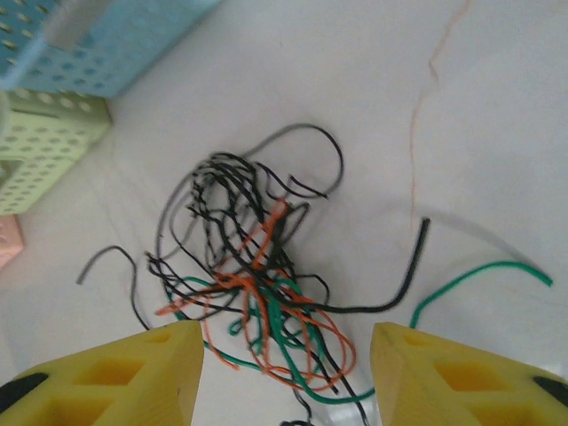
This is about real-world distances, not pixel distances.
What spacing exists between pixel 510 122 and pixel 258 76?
14.5 centimetres

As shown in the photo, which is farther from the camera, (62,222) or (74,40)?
(62,222)

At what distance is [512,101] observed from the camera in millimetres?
157

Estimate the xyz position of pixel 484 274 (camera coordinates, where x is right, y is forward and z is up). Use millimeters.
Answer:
(99, 169, -30)

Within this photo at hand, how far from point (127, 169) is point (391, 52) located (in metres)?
0.230

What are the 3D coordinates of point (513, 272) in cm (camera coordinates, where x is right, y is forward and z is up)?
(10.9, 16.3, -2.8)

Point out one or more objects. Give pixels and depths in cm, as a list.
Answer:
- thin brownish crack [414,113]: 17.9 cm

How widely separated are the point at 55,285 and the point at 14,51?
0.800ft

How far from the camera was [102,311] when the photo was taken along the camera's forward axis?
0.336 meters

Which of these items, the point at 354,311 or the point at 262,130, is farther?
the point at 262,130

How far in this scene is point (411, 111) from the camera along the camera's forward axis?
0.591 feet

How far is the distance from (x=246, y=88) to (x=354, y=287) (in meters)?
0.145

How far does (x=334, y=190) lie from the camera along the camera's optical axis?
205 mm

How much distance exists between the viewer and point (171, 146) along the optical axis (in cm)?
27.1

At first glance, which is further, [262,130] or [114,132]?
[114,132]

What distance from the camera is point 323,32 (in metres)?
0.201

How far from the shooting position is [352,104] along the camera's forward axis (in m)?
0.196

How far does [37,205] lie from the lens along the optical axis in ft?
1.262
